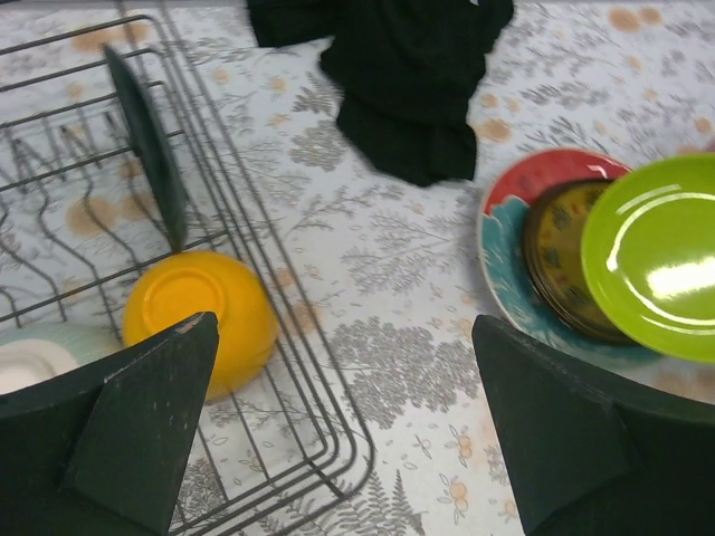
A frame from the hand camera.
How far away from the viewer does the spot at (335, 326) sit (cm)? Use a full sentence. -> Measured from the camera, the spot at (335, 326) is 36.7 cm away.
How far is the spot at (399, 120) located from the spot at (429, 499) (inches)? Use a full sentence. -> The 3D distance between the spot at (399, 120) and the spot at (429, 499) comes to 13.1 in.
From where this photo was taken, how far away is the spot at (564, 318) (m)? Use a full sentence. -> The spot at (564, 318) lies at roughly 0.354 m from the camera.
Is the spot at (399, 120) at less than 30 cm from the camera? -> No
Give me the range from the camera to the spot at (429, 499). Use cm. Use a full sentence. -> From the lens, the spot at (429, 499) is about 33.1 cm away.
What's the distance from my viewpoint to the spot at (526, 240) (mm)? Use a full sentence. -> From where the picture was taken, the spot at (526, 240) is about 376 mm away.
